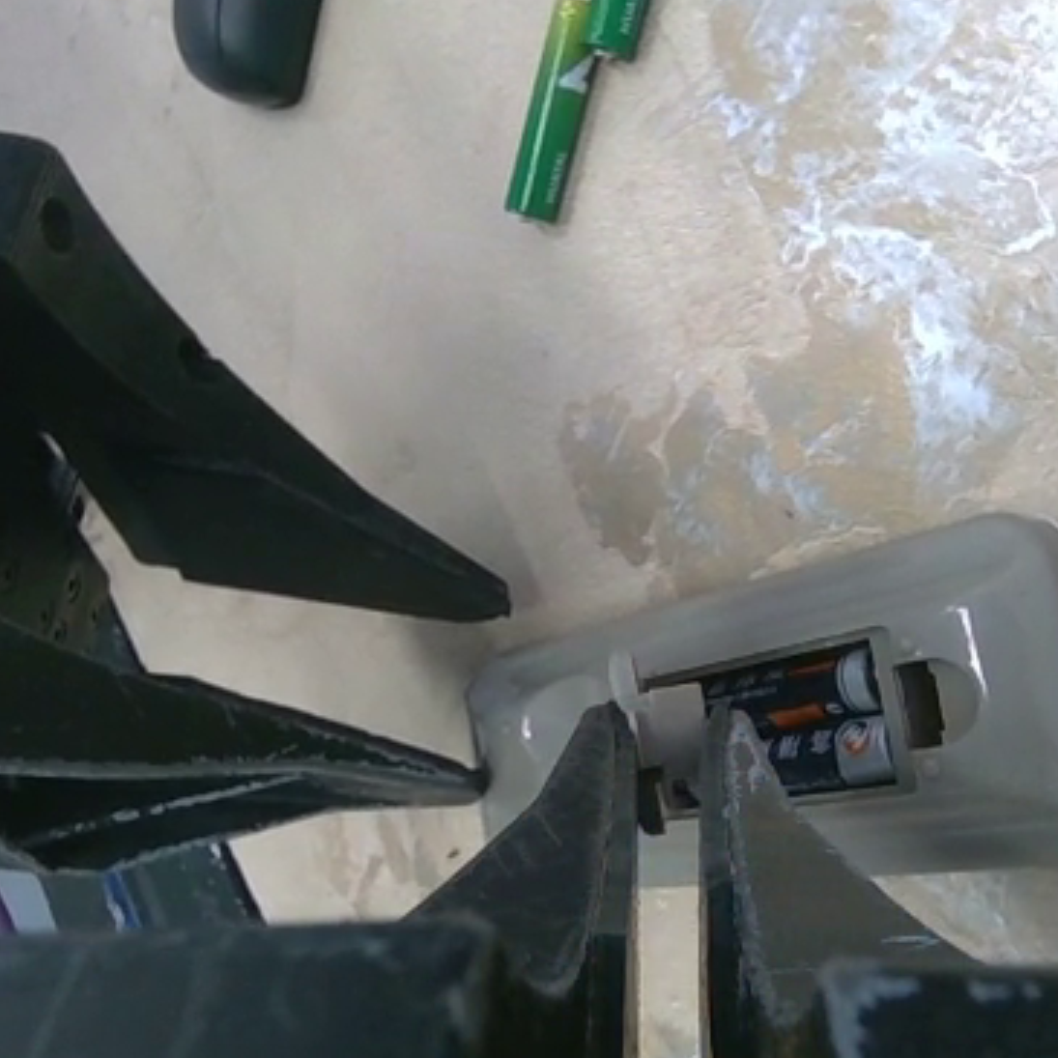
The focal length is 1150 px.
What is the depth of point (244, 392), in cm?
19.5
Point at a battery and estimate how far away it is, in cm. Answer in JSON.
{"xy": [560, 88], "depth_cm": 22.6}
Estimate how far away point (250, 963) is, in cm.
3.4
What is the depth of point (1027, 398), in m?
0.171
